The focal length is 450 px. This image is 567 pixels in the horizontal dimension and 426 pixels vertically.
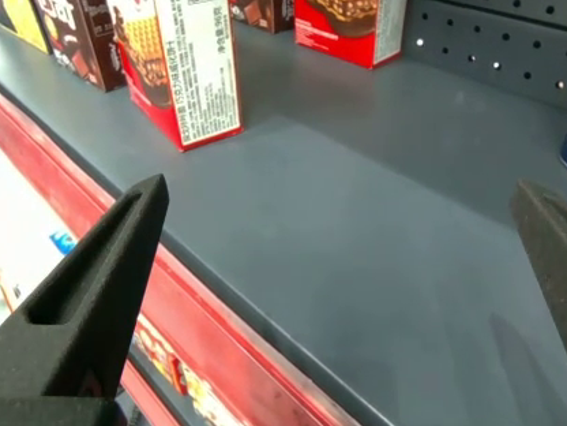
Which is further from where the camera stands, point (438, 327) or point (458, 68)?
point (458, 68)

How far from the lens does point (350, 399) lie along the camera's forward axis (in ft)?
0.61

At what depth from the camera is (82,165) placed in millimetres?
325

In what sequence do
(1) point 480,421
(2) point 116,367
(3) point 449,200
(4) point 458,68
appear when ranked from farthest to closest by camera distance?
1. (4) point 458,68
2. (3) point 449,200
3. (1) point 480,421
4. (2) point 116,367

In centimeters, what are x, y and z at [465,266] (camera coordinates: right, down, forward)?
(10.0, 2.9, 23.9)

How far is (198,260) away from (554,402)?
18.2 cm

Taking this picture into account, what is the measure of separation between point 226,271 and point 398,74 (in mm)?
274

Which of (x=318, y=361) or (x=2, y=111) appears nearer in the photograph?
(x=318, y=361)

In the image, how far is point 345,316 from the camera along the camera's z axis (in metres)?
0.22

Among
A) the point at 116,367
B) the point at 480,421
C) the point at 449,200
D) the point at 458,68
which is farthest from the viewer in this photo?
the point at 458,68

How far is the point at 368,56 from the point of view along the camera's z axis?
422 millimetres

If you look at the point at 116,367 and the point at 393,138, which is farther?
the point at 393,138

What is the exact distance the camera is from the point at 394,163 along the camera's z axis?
0.31m

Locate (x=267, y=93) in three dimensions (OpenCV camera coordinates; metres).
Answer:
(-0.012, -0.103, 0.388)

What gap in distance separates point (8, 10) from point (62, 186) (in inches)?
10.47

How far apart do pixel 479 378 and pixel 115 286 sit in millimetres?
169

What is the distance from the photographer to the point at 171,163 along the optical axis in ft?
1.03

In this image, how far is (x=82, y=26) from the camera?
0.36 m

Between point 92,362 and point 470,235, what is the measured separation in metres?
0.23

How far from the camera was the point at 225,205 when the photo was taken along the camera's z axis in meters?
0.28

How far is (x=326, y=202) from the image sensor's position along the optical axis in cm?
27.9

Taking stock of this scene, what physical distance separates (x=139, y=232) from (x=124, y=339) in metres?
0.02

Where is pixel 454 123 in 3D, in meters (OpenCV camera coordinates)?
(0.135, -0.070, 0.343)
